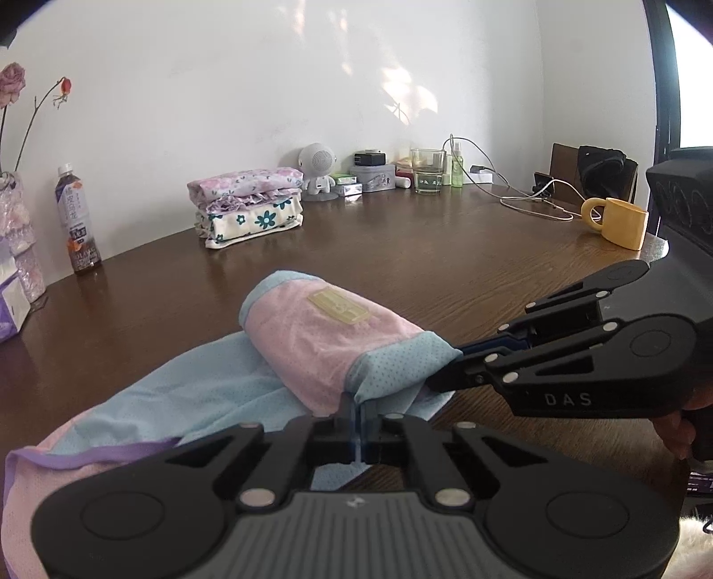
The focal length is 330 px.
Operator: Guess how far the point at x=213, y=236 is from the lens. [meters]
Robot: ~0.455 m
Operator: Give the pixel coordinates of the brown table.
Robot: x=446, y=250
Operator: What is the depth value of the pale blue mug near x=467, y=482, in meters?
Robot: not in frame
Operator: At which pixel can you see the yellow mug, and how far away, in meters?
Robot: x=617, y=221, 0.452 m
